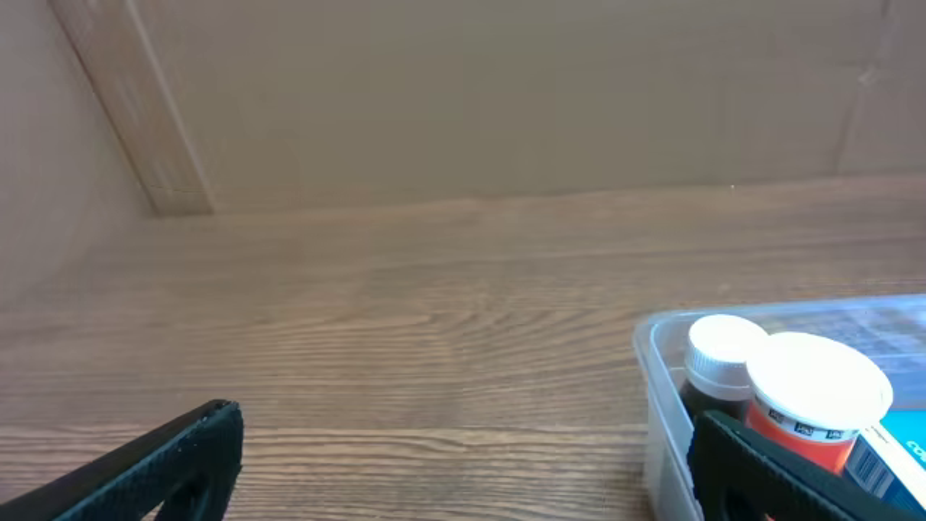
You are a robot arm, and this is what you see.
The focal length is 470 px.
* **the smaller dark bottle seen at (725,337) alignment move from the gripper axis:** right by 10.2 cm, down by 3.5 cm
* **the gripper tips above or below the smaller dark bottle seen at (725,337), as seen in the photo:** below
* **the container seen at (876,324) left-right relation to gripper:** right
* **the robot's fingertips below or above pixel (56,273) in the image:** below
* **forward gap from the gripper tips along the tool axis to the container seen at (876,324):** 11.0 cm
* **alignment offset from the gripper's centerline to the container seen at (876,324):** right by 19.1 cm, down by 4.9 cm
